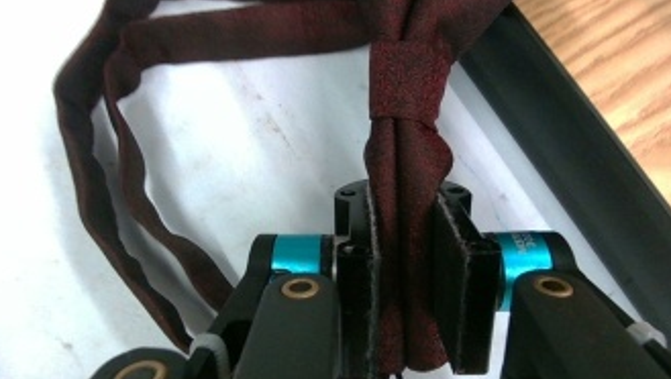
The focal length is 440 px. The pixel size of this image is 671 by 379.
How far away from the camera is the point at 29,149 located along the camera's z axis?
4.57 inches

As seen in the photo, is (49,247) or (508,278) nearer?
(508,278)

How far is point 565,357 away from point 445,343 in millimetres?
29

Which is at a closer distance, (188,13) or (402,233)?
(402,233)

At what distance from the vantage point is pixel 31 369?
10.4cm

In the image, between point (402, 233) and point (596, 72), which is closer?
point (402, 233)

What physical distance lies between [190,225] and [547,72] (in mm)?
93

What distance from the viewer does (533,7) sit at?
12.6cm

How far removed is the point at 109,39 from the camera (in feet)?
0.366

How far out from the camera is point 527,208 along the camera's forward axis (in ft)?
0.395

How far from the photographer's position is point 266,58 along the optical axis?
0.126 m

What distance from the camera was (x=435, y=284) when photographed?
0.080 meters

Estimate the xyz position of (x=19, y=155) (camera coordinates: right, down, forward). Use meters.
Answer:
(-0.080, -0.008, 0.115)

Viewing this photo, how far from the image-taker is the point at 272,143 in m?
0.120

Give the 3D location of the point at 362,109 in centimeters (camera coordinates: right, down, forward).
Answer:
(0.8, -2.2, 12.5)

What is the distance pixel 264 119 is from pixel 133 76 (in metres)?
0.035

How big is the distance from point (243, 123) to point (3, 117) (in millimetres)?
61

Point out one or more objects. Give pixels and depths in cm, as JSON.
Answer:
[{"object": "dark red necktie", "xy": [406, 161], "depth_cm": 7.8}, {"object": "black tray", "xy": [576, 151], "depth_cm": 10.5}]
